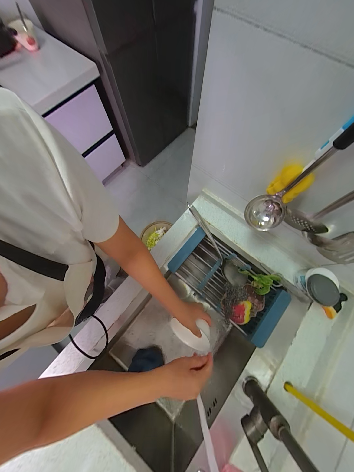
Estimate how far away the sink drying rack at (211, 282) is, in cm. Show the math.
Endpoints: (183, 244), (278, 322)
Physical size: about 43.9 cm
Size in the image = sqrt((278 - 183)^2 + (322 - 244)^2) = 123 px
Focal length: about 150 px
Distance from the camera = focal length * physical size / size in the image = 150 * 43.9 / 123 = 53.5 cm
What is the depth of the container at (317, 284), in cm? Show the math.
Endpoints: (294, 284), (339, 284)
Physical size: about 13.2 cm
Size in the image = 339 - 294 = 45 px
Distance from the camera = focal length * physical size / size in the image = 150 * 13.2 / 45 = 44.0 cm
